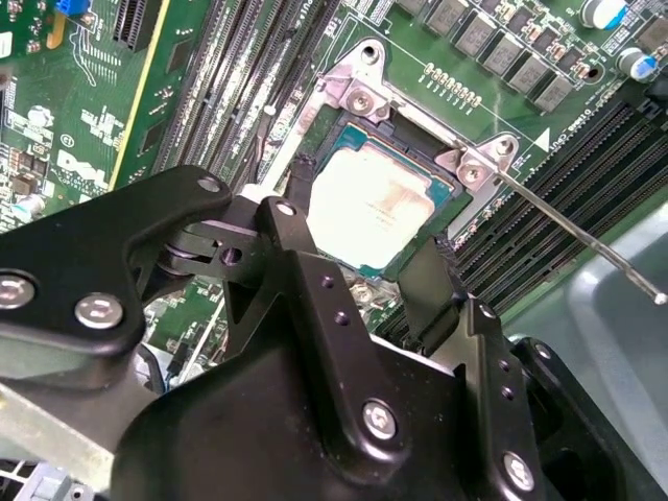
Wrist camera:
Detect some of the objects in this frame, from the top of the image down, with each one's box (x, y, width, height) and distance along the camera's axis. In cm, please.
- green motherboard: [0, 0, 668, 361], 14.7 cm
- cylindrical capacitor: [617, 48, 41, 33], 11.8 cm
- cylindrical capacitor: [10, 194, 35, 29], 17.4 cm

